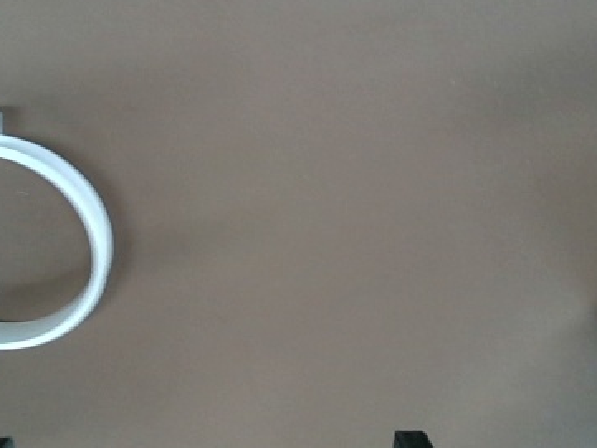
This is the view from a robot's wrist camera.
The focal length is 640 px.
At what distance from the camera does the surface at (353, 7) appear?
~413 millimeters
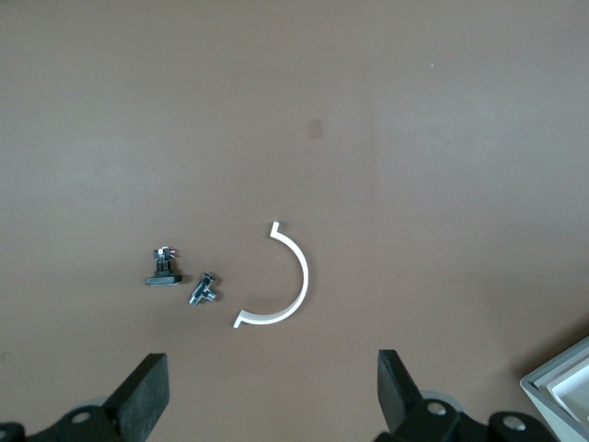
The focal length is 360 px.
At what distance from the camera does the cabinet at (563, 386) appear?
~567 millimeters
